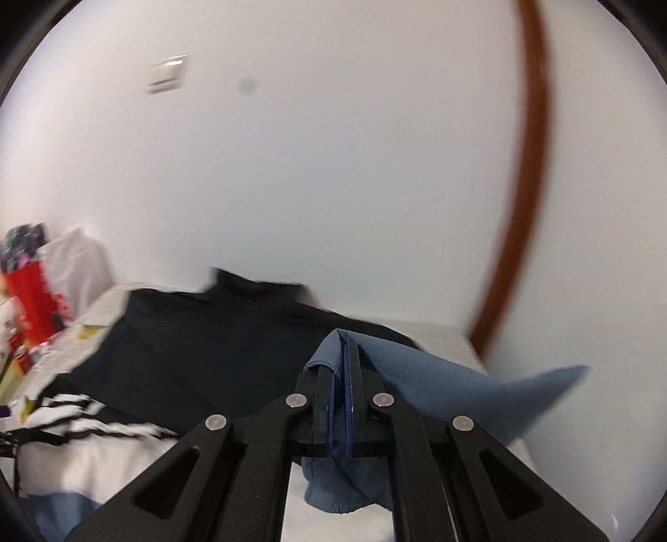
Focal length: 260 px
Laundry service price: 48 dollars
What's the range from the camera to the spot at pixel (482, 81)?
0.377 m.

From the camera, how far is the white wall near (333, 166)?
0.461 m.

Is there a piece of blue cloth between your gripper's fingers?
Yes, there is.

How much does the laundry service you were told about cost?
The laundry service costs 48 dollars.

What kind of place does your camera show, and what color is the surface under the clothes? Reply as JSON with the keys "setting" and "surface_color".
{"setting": "indoor room", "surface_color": "white"}

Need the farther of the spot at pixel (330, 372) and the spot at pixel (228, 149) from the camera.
The spot at pixel (228, 149).

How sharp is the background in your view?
Slightly blurry

